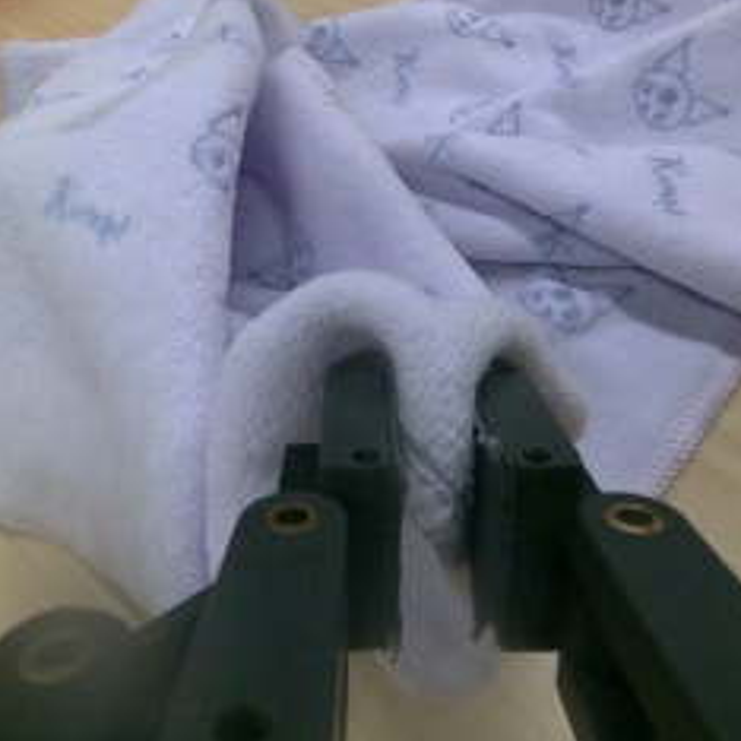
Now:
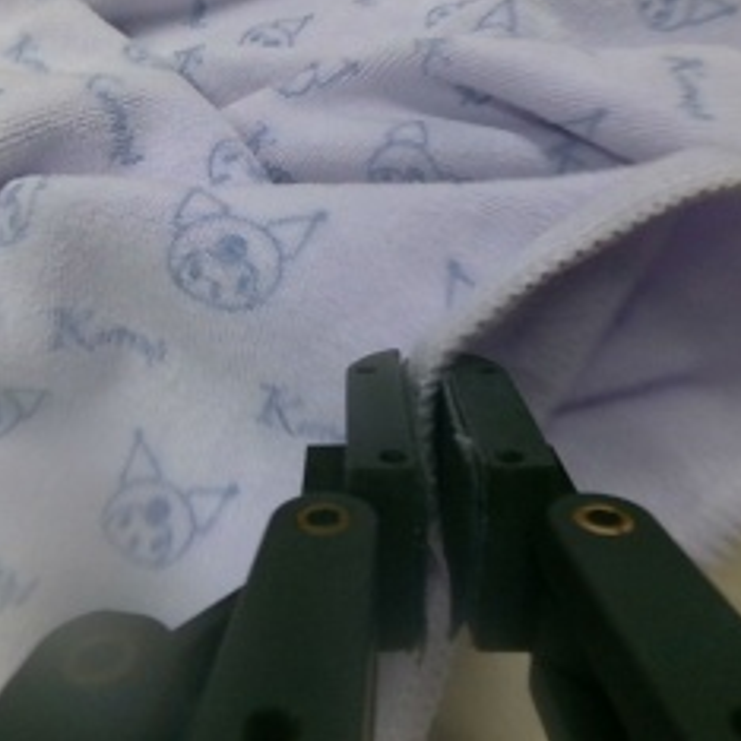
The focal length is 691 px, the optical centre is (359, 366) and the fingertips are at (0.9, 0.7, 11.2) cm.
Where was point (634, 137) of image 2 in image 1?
[613, 229]
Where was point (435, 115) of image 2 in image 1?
[442, 200]
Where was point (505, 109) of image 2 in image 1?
[502, 198]
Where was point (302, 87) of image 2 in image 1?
[335, 165]
